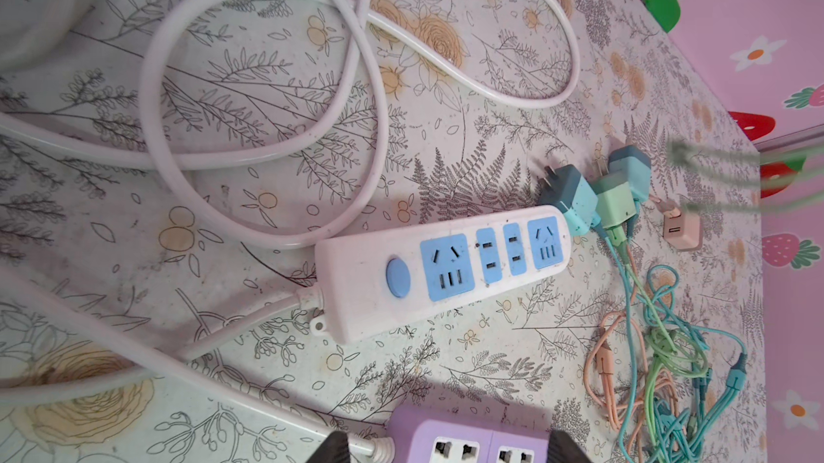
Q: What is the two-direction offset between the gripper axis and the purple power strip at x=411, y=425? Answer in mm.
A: 23 millimeters to the left; 70 millimeters down
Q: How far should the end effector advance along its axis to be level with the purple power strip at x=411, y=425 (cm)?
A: 5.9 centimeters
